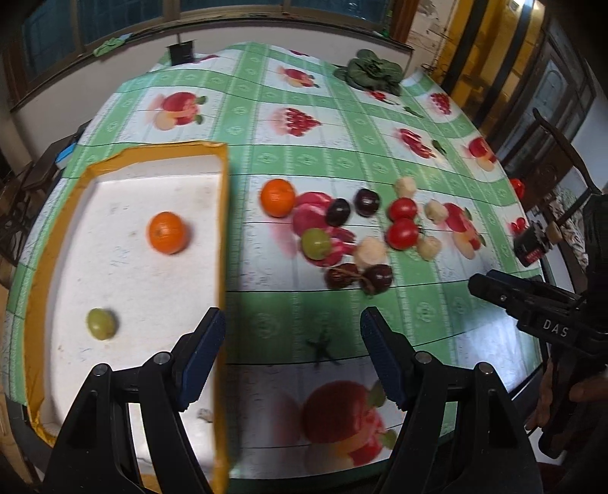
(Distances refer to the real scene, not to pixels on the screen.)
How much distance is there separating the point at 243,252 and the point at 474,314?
10.12 inches

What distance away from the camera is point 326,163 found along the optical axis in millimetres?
275

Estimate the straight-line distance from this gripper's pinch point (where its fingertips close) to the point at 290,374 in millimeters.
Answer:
63

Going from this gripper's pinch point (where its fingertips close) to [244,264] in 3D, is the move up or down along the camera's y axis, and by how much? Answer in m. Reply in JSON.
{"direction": "up", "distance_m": 0.022}

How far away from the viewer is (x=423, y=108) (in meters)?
0.458

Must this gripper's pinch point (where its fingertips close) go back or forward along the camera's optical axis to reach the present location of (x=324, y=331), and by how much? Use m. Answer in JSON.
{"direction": "forward", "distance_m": 0.044}

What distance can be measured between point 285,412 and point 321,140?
1.041 ft

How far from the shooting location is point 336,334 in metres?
0.175

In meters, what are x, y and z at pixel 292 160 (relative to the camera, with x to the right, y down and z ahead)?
(0.000, -0.108, 0.271)

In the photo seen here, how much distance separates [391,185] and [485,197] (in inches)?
9.00

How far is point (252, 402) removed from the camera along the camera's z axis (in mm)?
141

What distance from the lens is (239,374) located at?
15.1 cm

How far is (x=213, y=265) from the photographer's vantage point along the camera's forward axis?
19.0 centimetres

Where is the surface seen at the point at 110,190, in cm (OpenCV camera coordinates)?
(-21.6, -7.0, 21.0)

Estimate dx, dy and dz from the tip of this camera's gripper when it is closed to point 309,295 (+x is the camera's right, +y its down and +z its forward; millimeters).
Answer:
(14, 4, 59)

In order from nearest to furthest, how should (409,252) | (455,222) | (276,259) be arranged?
(276,259), (409,252), (455,222)

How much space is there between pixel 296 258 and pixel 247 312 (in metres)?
0.064

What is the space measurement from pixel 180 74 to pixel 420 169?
1.437ft

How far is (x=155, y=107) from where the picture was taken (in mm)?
265

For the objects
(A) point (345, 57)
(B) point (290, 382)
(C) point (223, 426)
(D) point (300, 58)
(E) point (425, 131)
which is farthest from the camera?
(A) point (345, 57)

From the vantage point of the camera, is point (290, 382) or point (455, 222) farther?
point (455, 222)

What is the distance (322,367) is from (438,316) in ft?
0.419

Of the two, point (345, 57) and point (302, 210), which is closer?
point (302, 210)

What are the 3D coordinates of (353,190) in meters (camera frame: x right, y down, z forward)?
(0.070, -0.067, 0.257)

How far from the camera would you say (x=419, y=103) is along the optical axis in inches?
18.47

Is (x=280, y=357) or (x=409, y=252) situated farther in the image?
(x=409, y=252)

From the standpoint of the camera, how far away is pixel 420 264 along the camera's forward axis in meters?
0.219
